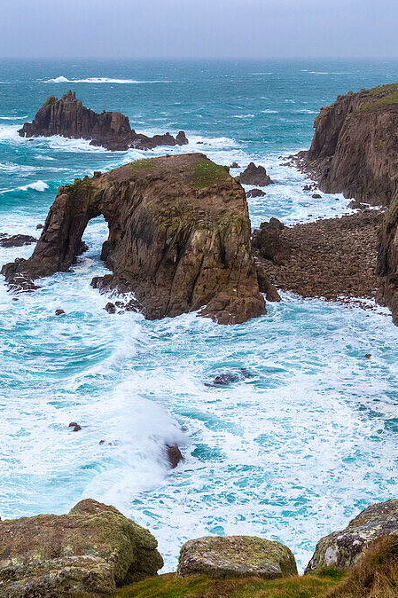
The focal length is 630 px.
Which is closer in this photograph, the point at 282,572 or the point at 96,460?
the point at 282,572

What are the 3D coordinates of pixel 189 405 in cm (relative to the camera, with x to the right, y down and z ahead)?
(-41, 465, 2722)

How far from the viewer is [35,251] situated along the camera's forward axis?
44102 mm

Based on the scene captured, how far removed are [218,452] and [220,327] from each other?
11.6m

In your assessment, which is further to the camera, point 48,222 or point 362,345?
point 48,222

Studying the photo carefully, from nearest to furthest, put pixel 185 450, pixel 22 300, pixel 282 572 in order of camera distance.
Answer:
1. pixel 282 572
2. pixel 185 450
3. pixel 22 300

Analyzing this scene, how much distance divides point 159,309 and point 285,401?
39.2 ft

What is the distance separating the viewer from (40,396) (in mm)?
28155

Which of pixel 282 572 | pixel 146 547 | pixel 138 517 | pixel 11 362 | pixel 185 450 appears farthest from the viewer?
pixel 11 362

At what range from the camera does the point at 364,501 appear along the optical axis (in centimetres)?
2073

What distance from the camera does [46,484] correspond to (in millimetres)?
21912

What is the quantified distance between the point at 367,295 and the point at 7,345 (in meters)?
21.2

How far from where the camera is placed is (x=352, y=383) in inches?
1127

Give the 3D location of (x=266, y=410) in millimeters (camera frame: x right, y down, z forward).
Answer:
(2892, 4771, 26592)

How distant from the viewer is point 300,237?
49196 mm

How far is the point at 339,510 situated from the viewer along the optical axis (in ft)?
67.2

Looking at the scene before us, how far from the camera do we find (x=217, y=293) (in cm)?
3650

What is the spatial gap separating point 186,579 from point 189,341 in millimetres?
20850

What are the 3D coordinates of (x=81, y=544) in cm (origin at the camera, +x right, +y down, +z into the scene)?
(-264, 557, 1431)

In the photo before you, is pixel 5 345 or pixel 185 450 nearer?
pixel 185 450

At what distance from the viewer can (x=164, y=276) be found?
125ft

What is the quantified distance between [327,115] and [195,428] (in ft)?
188

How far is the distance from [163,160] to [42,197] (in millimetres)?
23930
